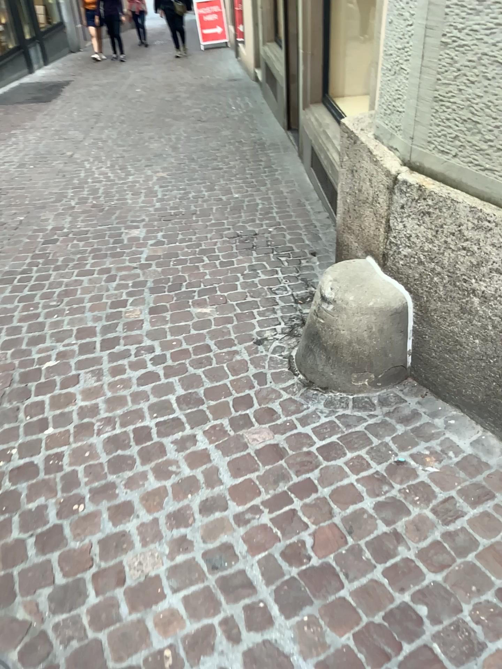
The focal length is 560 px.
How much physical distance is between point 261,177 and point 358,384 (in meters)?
2.75

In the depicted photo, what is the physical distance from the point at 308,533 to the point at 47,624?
0.73 m

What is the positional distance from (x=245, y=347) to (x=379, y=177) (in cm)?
89

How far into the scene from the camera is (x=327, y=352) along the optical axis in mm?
2076

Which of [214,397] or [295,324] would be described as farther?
[295,324]

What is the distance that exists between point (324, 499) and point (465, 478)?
0.43m

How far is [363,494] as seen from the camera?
168cm

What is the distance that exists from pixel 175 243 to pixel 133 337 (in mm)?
1052

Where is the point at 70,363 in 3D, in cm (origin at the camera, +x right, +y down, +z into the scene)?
(-79, 16, 245)

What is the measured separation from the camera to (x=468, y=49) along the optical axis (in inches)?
58.7

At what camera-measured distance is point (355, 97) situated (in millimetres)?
4234

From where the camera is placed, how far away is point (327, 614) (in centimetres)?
138

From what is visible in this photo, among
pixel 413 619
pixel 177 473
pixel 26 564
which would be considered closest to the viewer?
pixel 413 619

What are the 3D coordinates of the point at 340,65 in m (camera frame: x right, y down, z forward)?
(0.69, -2.01, 4.26)

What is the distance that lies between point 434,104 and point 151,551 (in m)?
1.55

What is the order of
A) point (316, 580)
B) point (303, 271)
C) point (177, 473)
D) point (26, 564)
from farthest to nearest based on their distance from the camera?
point (303, 271)
point (177, 473)
point (26, 564)
point (316, 580)

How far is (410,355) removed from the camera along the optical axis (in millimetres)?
2090

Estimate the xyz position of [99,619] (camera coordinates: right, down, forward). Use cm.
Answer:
(-39, 75, 143)

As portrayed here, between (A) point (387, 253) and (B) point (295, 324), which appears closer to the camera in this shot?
(A) point (387, 253)

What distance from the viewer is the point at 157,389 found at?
7.30ft

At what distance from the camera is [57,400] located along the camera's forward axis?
224 centimetres

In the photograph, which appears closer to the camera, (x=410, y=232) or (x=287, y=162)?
(x=410, y=232)

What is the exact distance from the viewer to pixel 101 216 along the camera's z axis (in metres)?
3.96
